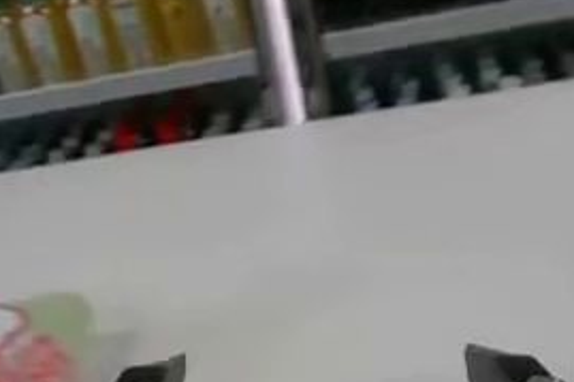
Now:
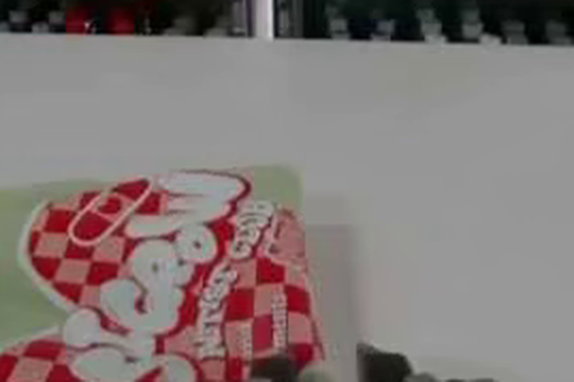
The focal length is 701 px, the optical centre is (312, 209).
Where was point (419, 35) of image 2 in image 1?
[440, 91]
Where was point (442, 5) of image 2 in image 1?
[460, 56]
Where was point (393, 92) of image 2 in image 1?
[427, 149]
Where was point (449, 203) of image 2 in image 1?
[495, 237]
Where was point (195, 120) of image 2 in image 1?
[257, 205]
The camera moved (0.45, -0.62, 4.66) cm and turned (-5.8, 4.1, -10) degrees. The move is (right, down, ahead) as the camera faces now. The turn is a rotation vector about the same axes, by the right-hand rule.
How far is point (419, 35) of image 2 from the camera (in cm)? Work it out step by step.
In image 1: (440, 91)
Lens distortion: small
Corrected for the turn = (440, 91) rotated by (5.8, -4.1, 10) degrees = (416, 39)
Disparity in y = 39 - 35 = 4 px, too small to triangulate
Depth ~ 113.4 cm
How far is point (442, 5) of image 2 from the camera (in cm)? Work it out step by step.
In image 1: (460, 56)
Lens distortion: small
Corrected for the turn = (460, 56) rotated by (5.8, -4.1, 10) degrees = (442, 7)
Disparity in y = 7 - 5 = 2 px, too small to triangulate
Depth ~ 122.4 cm
